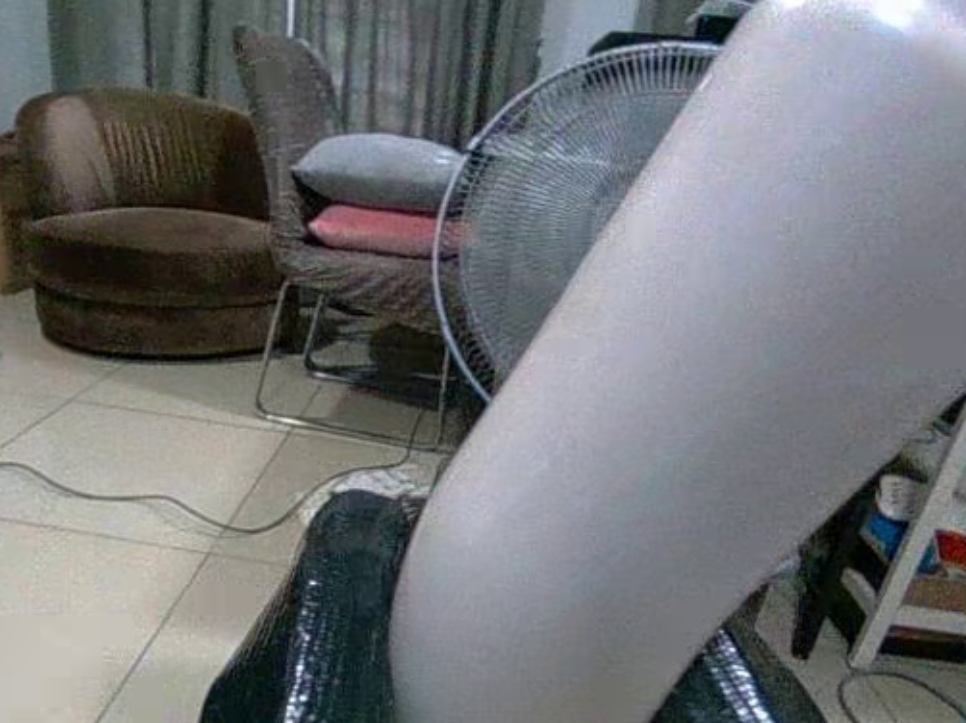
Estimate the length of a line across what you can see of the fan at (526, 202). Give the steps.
True size ≈ 33.0 cm
Opposite edges: (444, 328), (628, 46)
Size in the image = √((628 - 444)² + (328 - 46)²) = 337 px
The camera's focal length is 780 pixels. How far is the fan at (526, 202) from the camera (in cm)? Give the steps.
Depth = focal length · true size / size in the image = 780 · 33.0 / 337 = 76.4 cm
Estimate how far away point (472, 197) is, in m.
0.815
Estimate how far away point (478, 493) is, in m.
0.062
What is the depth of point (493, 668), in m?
0.060
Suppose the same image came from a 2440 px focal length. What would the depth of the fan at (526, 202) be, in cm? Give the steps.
Depth = focal length · true size / size in the image = 2440 · 33.0 / 337 = 238.9 cm
